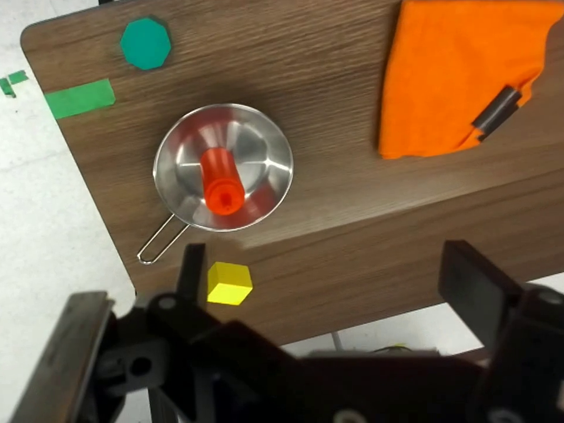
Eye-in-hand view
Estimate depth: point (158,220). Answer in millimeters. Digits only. 459
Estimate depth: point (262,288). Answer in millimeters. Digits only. 536
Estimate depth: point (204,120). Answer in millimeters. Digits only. 401
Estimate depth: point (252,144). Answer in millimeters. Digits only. 425
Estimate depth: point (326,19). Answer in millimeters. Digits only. 390
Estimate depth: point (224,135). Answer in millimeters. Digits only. 418
